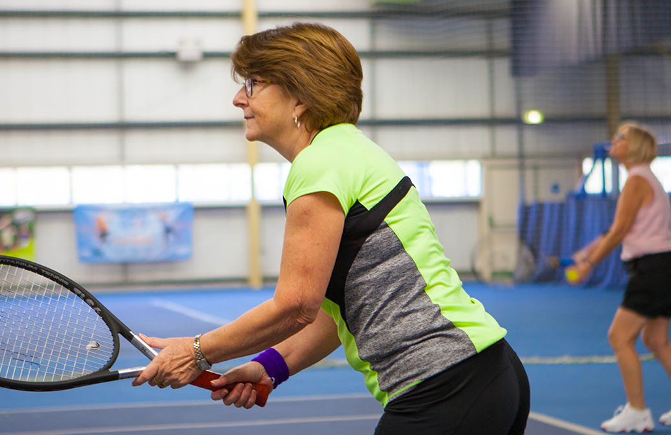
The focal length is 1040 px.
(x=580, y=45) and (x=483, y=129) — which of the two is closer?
(x=580, y=45)

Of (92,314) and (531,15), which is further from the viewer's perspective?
(531,15)

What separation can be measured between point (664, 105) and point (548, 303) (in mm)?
6017

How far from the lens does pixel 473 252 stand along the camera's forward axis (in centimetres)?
2098

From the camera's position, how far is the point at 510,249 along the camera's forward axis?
2082 cm

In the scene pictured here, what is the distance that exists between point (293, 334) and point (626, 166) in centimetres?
406

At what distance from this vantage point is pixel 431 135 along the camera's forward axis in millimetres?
20927

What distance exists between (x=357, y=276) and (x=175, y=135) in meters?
18.4

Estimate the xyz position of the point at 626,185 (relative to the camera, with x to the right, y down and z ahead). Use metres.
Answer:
(1.51, -0.16, 5.45)

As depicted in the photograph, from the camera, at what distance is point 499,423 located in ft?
6.38

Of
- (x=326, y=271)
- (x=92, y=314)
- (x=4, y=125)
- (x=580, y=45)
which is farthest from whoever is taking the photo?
(x=4, y=125)

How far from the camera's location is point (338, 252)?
1.91 m

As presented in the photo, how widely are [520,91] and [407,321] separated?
19.5m

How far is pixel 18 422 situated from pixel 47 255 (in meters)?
14.0

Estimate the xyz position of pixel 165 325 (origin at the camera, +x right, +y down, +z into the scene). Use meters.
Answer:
(-2.05, 1.30, 12.57)

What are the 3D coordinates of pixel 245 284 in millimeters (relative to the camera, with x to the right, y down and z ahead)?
(-1761, 1315, 20371)

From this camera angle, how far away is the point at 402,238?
190 centimetres

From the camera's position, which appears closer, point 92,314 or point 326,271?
point 326,271

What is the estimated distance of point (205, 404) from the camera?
6.63 meters

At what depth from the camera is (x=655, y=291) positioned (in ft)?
17.5

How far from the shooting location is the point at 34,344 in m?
2.95

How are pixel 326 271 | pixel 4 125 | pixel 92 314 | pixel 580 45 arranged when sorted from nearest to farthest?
pixel 326 271 < pixel 92 314 < pixel 580 45 < pixel 4 125

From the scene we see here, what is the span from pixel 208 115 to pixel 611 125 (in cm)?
755
